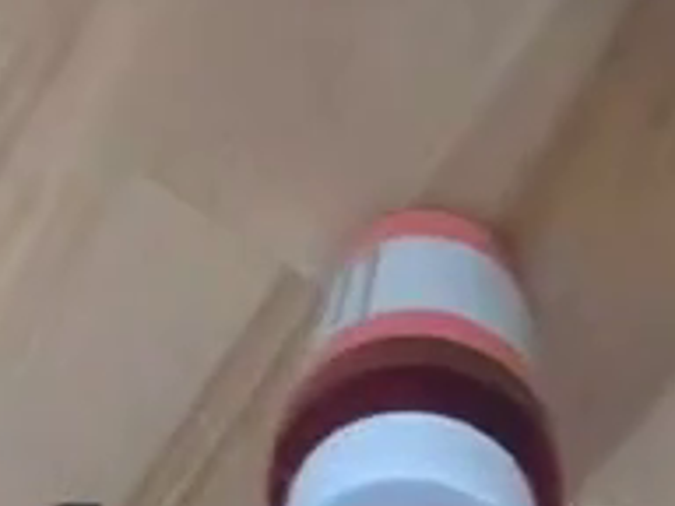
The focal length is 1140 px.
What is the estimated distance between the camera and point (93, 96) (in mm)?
193

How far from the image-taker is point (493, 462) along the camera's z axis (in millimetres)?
111

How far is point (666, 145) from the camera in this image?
0.618 ft

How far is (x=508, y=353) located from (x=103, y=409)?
0.322ft

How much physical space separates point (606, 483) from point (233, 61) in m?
0.10

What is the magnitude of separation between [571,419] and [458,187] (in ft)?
0.15

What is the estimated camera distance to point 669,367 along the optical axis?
0.20 metres

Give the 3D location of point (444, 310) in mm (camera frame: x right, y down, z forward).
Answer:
(13, 7, 139)

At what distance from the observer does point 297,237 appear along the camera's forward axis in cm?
19.7

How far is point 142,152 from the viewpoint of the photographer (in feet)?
0.64

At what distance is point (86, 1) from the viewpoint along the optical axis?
19.0cm

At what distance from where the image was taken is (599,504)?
8.06 inches

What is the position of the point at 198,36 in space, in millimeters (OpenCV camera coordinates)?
(-23, -35, 190)

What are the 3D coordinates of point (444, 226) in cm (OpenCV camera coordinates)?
(1.7, -0.4, 18.6)

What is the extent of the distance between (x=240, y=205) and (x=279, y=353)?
0.090 ft

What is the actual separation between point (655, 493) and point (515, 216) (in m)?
0.06

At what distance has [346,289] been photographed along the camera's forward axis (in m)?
0.17

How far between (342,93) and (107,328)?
0.06 metres
